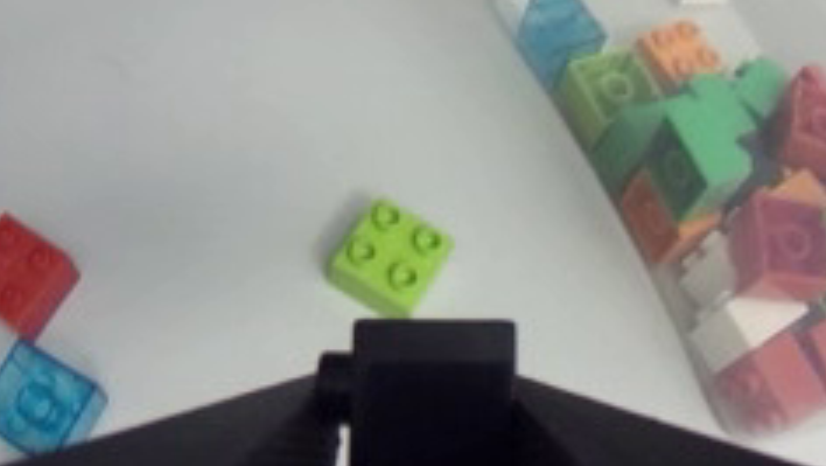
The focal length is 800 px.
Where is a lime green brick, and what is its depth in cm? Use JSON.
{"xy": [390, 257], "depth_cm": 26.7}
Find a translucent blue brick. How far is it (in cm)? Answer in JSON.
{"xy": [40, 408], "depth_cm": 22.0}
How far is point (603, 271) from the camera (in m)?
0.300
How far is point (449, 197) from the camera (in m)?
0.304
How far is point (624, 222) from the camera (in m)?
0.310
